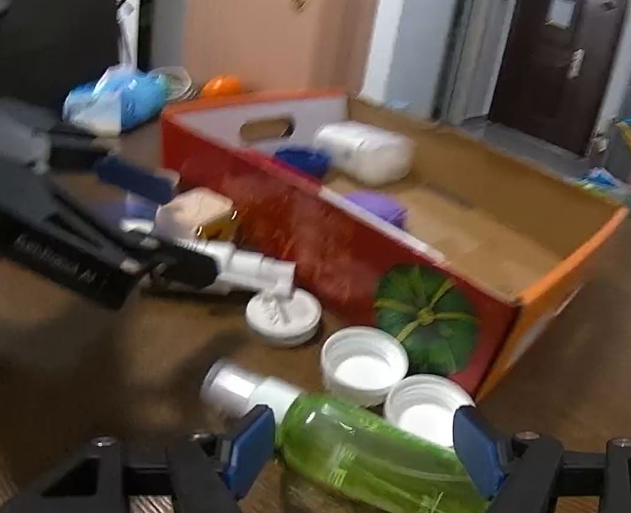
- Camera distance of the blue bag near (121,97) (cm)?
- roughly 49.5 centimetres
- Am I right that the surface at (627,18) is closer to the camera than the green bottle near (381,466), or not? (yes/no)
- no
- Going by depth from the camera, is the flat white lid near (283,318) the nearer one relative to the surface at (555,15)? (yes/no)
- yes
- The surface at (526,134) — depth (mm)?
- roughly 4173 millimetres
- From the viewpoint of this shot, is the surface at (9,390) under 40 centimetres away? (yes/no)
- yes
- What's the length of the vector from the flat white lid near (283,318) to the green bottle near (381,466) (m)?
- roughly 0.106 metres
